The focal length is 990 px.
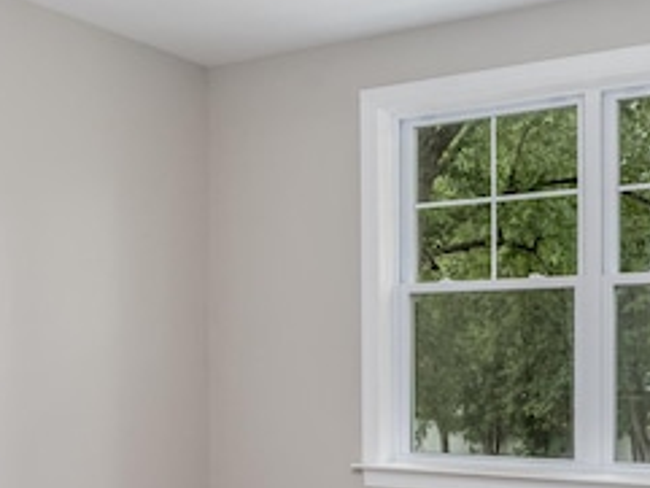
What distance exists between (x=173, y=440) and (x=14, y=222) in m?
1.20

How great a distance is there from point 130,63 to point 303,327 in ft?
4.39

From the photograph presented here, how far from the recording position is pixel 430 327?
4.16 meters

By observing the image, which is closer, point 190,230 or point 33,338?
point 33,338

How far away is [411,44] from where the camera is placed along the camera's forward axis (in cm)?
419

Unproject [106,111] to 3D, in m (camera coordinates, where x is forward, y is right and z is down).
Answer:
(4.30, -0.89, -0.53)

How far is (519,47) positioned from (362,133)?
0.77 meters

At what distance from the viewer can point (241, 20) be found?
13.6 feet

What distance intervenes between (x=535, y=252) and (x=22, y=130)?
2.02 metres

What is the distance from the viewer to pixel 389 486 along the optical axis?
4033 millimetres

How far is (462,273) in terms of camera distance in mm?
4092

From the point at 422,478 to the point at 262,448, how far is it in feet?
2.76

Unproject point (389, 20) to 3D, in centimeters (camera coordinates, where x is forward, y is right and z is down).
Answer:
(409, 27, -89)

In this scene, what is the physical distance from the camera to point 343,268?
14.0 feet

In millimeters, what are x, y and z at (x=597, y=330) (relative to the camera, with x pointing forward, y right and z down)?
(3656, 1039, 327)

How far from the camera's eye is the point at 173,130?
4610mm

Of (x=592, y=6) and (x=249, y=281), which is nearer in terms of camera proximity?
(x=592, y=6)

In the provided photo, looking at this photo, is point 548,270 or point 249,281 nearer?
point 548,270

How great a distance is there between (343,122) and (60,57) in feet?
3.78

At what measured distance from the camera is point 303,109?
14.7 feet

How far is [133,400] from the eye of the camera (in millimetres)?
4289
